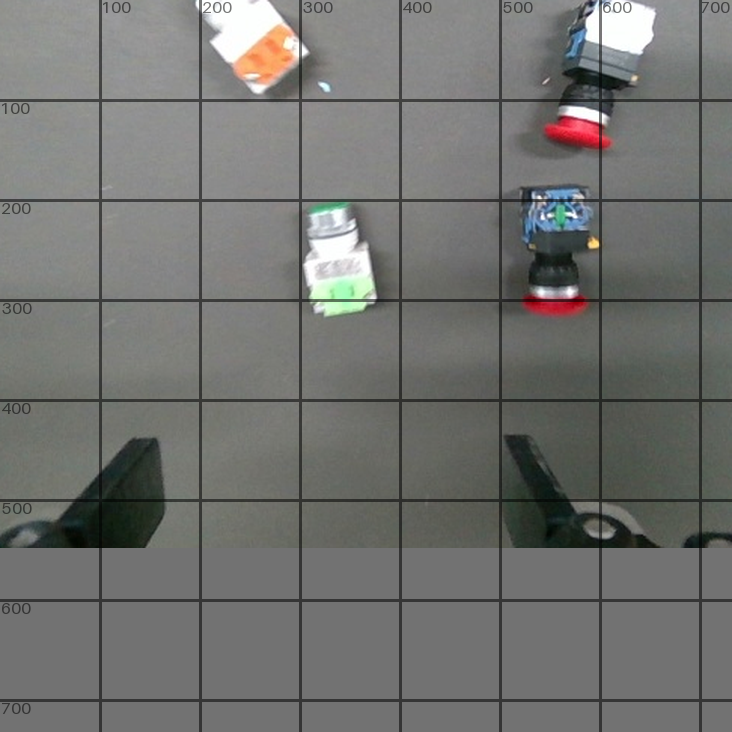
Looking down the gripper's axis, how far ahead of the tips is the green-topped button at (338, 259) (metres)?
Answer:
About 0.175 metres.
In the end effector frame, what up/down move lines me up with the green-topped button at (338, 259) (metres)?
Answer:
Up by 0.044 metres.
